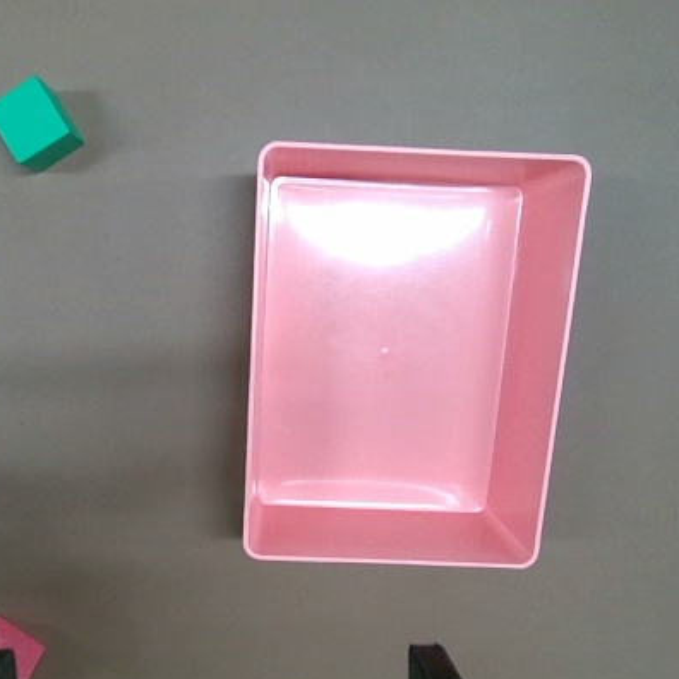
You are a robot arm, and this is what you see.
How much jaw opening does the green cube located at column 30, row 124 require? In mm, please. Something like 52mm.
How long would a straight line from the pink bin located at column 556, row 359 to the green cube located at column 30, row 124 be? In mm, please. It comes to 448mm.
What's the depth of the pink-red cube located at column 2, row 633 in this frame? In mm, please. Its depth is about 650mm.
